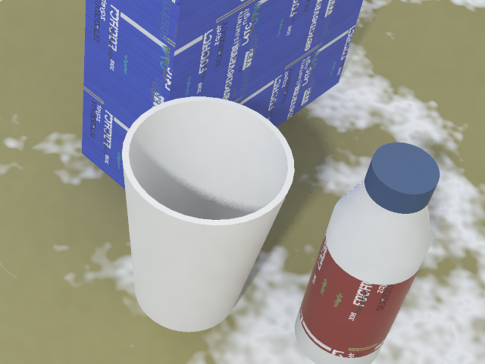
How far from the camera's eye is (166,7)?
438mm

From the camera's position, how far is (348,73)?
2.124ft

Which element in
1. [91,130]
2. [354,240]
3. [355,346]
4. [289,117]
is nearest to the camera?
[354,240]

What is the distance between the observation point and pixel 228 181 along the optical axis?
48.9 centimetres

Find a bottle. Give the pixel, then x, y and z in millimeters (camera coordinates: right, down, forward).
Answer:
(368, 258), at (56, 34, 422)

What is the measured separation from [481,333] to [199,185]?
176mm

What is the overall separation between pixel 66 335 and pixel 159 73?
0.141m

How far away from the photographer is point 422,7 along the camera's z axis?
2.325ft

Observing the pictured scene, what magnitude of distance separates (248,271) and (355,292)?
58mm

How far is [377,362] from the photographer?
19.67 inches

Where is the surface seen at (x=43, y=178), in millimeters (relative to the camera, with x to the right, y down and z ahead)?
(-115, -2, 548)

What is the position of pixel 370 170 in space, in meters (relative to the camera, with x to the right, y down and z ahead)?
(0.055, -0.005, 0.408)

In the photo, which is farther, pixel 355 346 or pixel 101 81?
pixel 101 81

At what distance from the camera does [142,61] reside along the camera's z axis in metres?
0.473

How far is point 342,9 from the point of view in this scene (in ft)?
1.873

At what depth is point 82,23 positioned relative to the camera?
25.26 inches

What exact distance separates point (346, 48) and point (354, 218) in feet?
0.715
